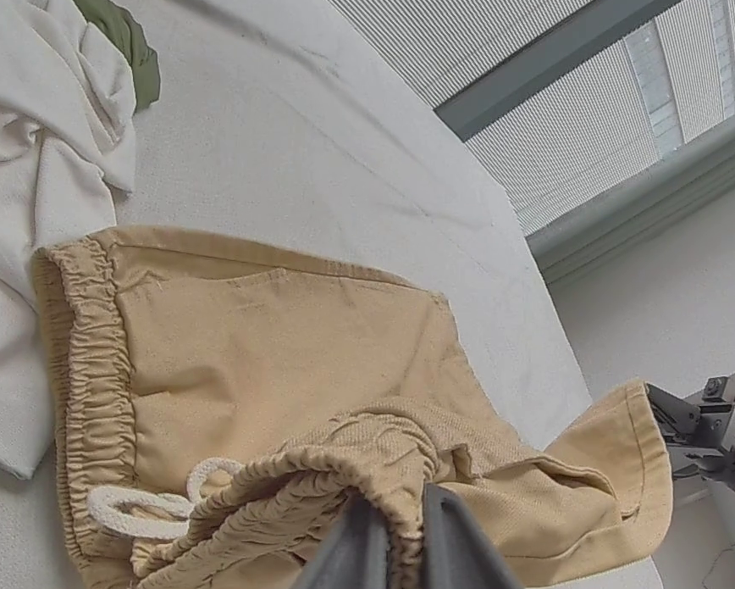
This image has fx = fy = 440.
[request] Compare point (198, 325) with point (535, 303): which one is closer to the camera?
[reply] point (198, 325)
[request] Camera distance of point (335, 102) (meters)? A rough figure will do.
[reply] 0.6 m
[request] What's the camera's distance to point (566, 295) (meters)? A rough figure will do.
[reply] 2.0 m
